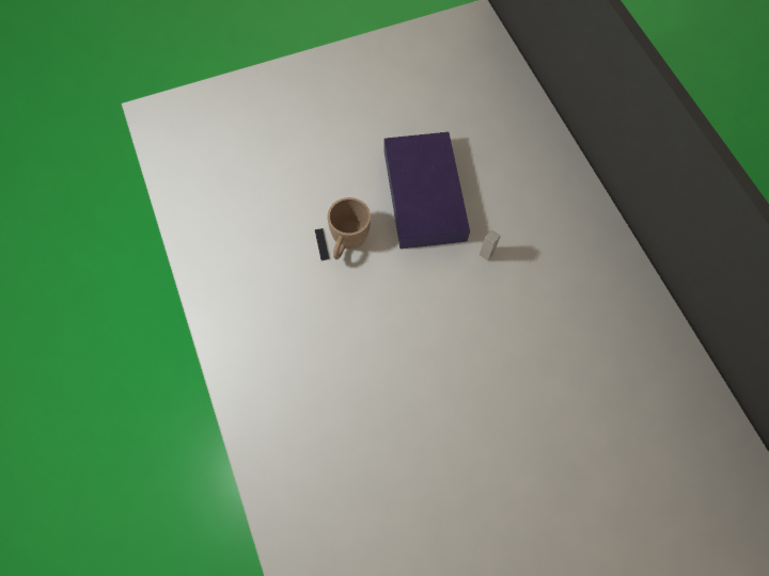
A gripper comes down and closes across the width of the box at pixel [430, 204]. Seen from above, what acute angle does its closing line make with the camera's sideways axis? 10°
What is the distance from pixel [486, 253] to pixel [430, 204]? 0.134 m
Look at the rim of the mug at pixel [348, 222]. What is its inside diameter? 0.067 m
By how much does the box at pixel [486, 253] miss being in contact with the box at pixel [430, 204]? 0.033 m
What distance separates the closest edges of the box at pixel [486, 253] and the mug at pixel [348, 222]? 0.201 m
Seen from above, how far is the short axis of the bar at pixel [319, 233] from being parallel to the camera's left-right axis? 15°
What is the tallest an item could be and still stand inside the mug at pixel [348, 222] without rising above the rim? 0.064 m
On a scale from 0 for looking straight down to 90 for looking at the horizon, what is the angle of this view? 24°
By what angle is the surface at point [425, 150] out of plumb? 90°
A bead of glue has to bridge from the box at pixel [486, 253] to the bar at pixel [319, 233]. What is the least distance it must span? 0.272 m
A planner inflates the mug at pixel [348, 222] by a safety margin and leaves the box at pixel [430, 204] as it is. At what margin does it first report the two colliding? 0.050 m
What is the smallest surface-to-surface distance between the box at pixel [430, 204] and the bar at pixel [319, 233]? 0.129 m
